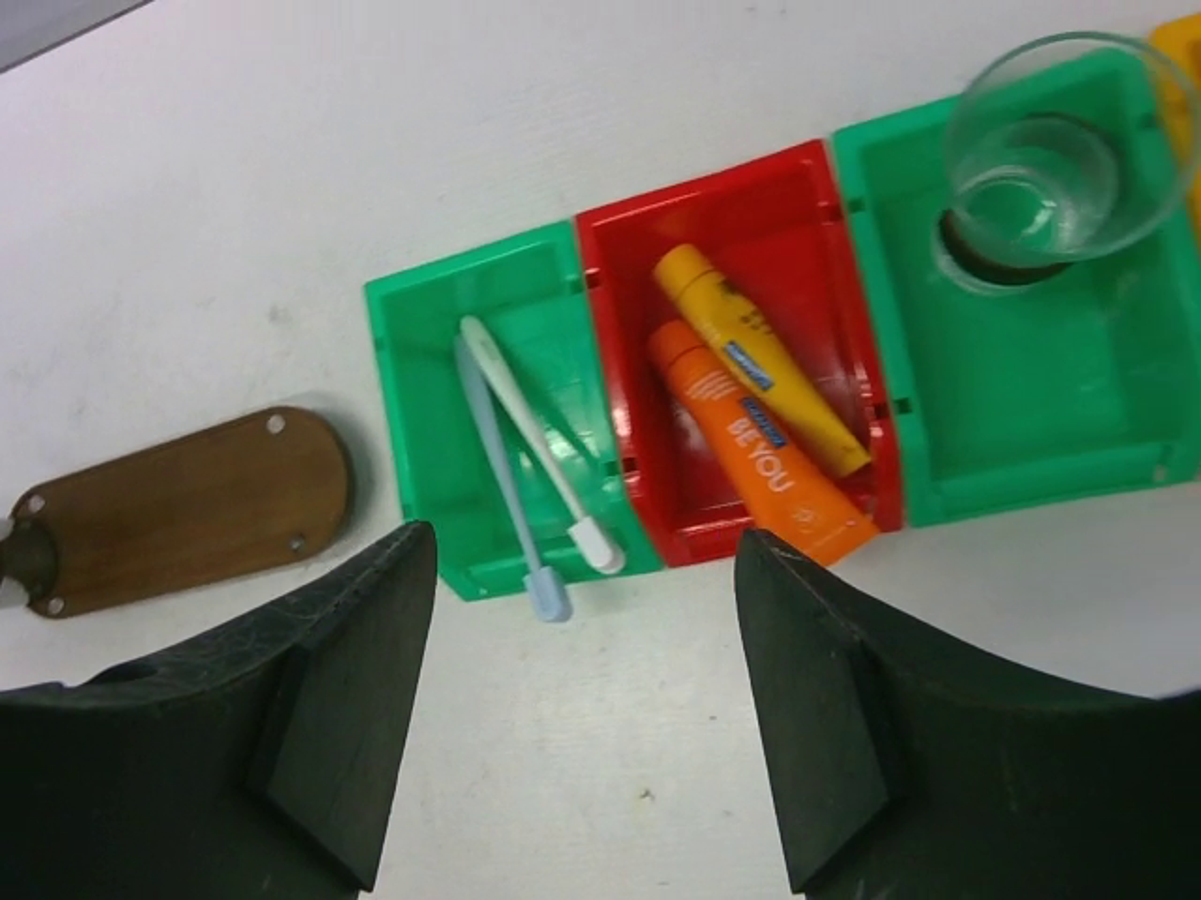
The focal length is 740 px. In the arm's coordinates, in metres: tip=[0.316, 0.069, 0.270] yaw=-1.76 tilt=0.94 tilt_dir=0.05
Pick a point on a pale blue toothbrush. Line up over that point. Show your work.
Pale blue toothbrush: pixel (492, 450)
Spot straight below the gripper: (740, 497)
Gap right in the image ≈ -0.134 m
Gap up in the image ≈ 0.025 m
Image right, in the arm's axes = (cos(yaw), sin(yaw)) = (cos(-1.76), sin(-1.76)) = (-0.188, -0.982)
Image up, in the arm's axes = (-sin(yaw), cos(yaw)) = (0.982, -0.188)
Move = gap right * image right + gap up * image up = -0.134 * (-0.188, -0.982) + 0.025 * (0.982, -0.188) = (0.050, 0.127) m
Target = tip + move = (0.316, 0.069) + (0.050, 0.127) = (0.366, 0.196) m
Distance to move = sqrt(0.050^2 + 0.127^2) = 0.136 m
Already lined up (within 0.02 m)? 0.136 >= 0.02, so no
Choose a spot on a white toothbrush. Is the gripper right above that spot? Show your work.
White toothbrush: pixel (535, 441)
Spot straight below the gripper: (740, 497)
Gap right in the image ≈ -0.107 m
Gap up in the image ≈ 0.030 m
Image right, in the arm's axes = (cos(yaw), sin(yaw)) = (cos(-1.76), sin(-1.76)) = (-0.188, -0.982)
Image up, in the arm's axes = (-sin(yaw), cos(yaw)) = (0.982, -0.188)
Move = gap right * image right + gap up * image up = -0.107 * (-0.188, -0.982) + 0.030 * (0.982, -0.188) = (0.050, 0.099) m
Target = tip + move = (0.316, 0.069) + (0.050, 0.099) = (0.366, 0.168) m
Distance to move = sqrt(0.050^2 + 0.099^2) = 0.111 m
Lined up (within 0.02 m)? 0.111 >= 0.02, so no
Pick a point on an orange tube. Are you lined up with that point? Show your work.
Orange tube: pixel (742, 441)
Spot straight below the gripper: (740, 497)
Gap right in the image ≈ 0.007 m
Gap up in the image ≈ 0.029 m
Image right, in the arm's axes = (cos(yaw), sin(yaw)) = (cos(-1.76), sin(-1.76)) = (-0.188, -0.982)
Image up, in the arm's axes = (-sin(yaw), cos(yaw)) = (0.982, -0.188)
Move = gap right * image right + gap up * image up = 0.007 * (-0.188, -0.982) + 0.029 * (0.982, -0.188) = (0.027, -0.012) m
Target = tip + move = (0.316, 0.069) + (0.027, -0.012) = (0.343, 0.057) m
Distance to move = sqrt(0.027^2 + (-0.012)^2) = 0.030 m
Lined up (within 0.02 m)? 0.030 >= 0.02, so no
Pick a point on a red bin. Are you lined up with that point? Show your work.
Red bin: pixel (610, 338)
Spot straight below the gripper: (740, 497)
Gap right in the image ≈ -0.050 m
Gap up in the image ≈ 0.077 m
Image right, in the arm's axes = (cos(yaw), sin(yaw)) = (cos(-1.76), sin(-1.76)) = (-0.188, -0.982)
Image up, in the arm's axes = (-sin(yaw), cos(yaw)) = (0.982, -0.188)
Move = gap right * image right + gap up * image up = -0.050 * (-0.188, -0.982) + 0.077 * (0.982, -0.188) = (0.085, 0.035) m
Target = tip + move = (0.316, 0.069) + (0.085, 0.035) = (0.401, 0.104) m
Distance to move = sqrt(0.085^2 + 0.035^2) = 0.092 m
Lined up (within 0.02 m)? 0.092 >= 0.02, so no
